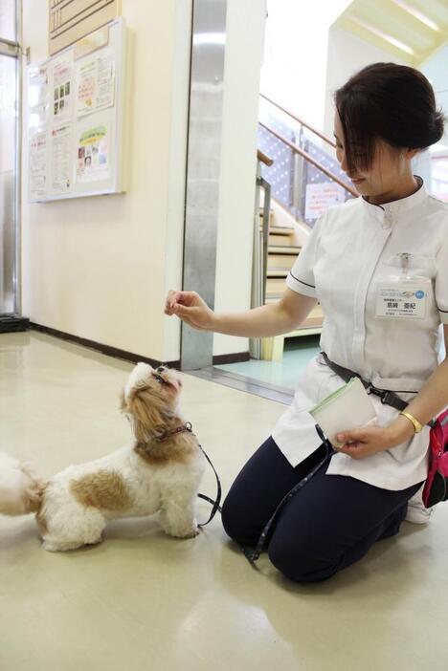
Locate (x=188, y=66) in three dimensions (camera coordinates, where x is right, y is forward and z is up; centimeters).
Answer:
(-21, 320, 159)

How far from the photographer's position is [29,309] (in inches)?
194

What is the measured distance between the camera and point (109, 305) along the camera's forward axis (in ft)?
12.5

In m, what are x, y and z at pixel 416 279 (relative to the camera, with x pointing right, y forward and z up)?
(0.43, 1.20, 0.12)

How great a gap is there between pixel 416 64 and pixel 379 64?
8226 millimetres

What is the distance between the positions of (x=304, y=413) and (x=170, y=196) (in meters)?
2.12

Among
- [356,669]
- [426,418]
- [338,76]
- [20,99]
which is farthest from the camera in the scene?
[338,76]

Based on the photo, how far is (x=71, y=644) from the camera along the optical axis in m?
1.05

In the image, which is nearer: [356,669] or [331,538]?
[356,669]

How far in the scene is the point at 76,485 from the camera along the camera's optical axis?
4.49 ft

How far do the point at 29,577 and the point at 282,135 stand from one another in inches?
218

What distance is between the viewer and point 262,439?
2.27m

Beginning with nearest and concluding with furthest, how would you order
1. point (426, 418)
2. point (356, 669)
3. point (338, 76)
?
point (356, 669)
point (426, 418)
point (338, 76)

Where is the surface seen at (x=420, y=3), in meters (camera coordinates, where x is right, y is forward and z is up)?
(2.64, 7.31, 4.47)

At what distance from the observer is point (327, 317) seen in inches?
56.3

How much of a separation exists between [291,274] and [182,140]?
1982 mm

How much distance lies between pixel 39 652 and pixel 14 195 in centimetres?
461

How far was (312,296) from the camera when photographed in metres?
1.58

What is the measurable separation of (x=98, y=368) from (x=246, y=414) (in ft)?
4.10

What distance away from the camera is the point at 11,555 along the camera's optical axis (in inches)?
53.6

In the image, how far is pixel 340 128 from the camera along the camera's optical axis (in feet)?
4.07

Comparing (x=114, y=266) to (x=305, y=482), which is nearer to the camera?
(x=305, y=482)

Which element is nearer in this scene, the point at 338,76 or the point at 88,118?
the point at 88,118
